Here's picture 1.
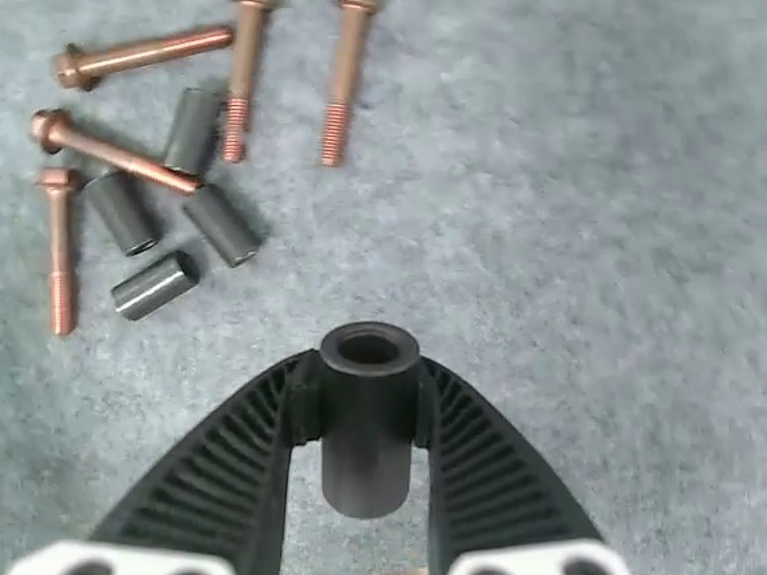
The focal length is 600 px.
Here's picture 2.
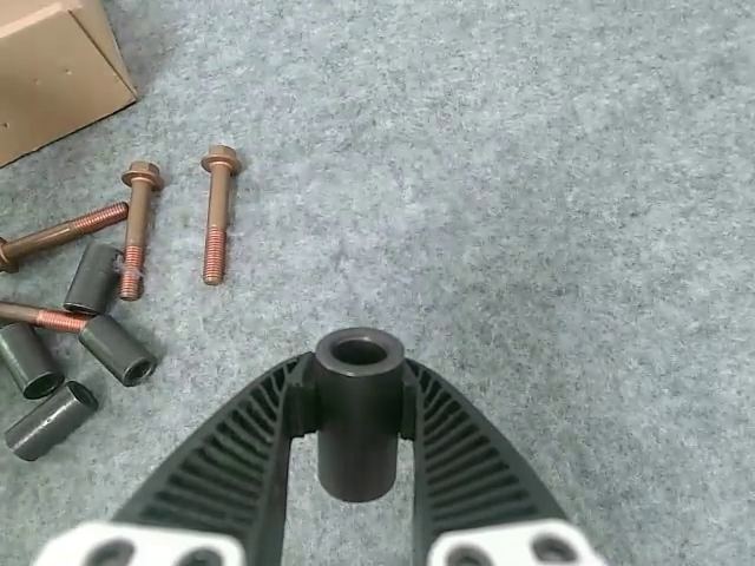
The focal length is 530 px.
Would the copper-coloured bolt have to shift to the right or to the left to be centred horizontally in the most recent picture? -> Right
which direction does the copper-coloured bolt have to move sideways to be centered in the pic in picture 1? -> Right
